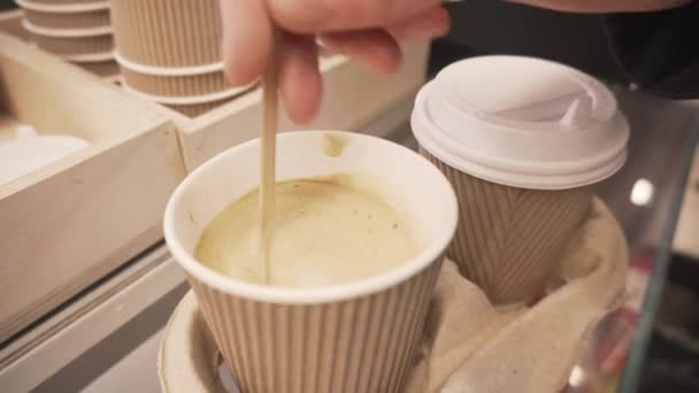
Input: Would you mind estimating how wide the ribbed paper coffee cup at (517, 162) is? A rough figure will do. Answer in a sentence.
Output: From the image, the width of the ribbed paper coffee cup at (517, 162) is estimated at 8 centimeters.
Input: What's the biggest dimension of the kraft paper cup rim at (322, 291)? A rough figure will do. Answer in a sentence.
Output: Based on the photo, the length of the kraft paper cup rim at (322, 291) is estimated at 9 centimeters.
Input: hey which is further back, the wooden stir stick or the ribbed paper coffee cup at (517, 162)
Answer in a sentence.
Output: When the wooden stir stick and the ribbed paper coffee cup at (517, 162) are compared by camera distance, the farther is the ribbed paper coffee cup.
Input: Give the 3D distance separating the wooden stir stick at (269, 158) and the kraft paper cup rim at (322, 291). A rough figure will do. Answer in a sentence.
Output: The distance of the wooden stir stick at (269, 158) from the kraft paper cup rim at (322, 291) is about 5 centimeters.
